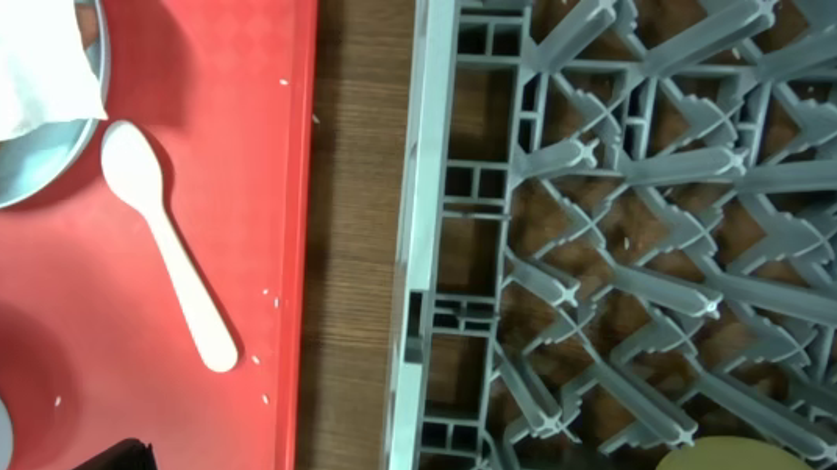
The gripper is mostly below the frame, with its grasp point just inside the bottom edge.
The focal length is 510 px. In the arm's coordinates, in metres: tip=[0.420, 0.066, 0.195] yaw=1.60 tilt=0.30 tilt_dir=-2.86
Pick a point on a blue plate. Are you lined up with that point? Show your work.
Blue plate: at (7, 174)
Going straight down, the gripper lands at: (381, 290)
Offset right in the image ≈ -0.223 m
Offset up in the image ≈ 0.067 m
Image right, in the arm's axes = (cos(yaw), sin(yaw)) = (cos(1.60), sin(1.60)) = (-0.029, 1.000)
Image up, in the arm's axes = (-sin(yaw), cos(yaw)) = (-1.000, -0.029)
Move = offset right × image right + offset up × image up = -0.223 × (-0.029, 1.000) + 0.067 × (-1.000, -0.029) = (-0.061, -0.225) m
Goal = tip + move = (0.420, 0.066) + (-0.061, -0.225) = (0.359, -0.159) m
Distance to move = √((-0.061)² + (-0.225)²) = 0.233 m
Lined up (within 0.02 m)? 0.233 ≥ 0.02, so no
